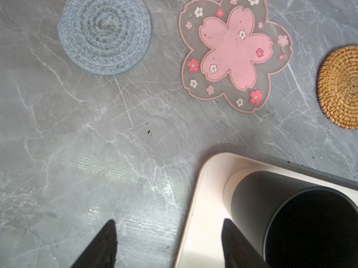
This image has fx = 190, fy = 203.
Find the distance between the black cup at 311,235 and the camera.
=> 200 mm
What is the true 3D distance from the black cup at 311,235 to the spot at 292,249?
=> 25 mm
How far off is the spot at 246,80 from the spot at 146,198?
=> 192 mm
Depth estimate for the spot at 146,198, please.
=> 236 mm
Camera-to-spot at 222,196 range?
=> 246 mm
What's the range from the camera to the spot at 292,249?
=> 207 mm
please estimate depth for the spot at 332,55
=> 256 mm
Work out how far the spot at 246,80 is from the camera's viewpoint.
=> 244 mm
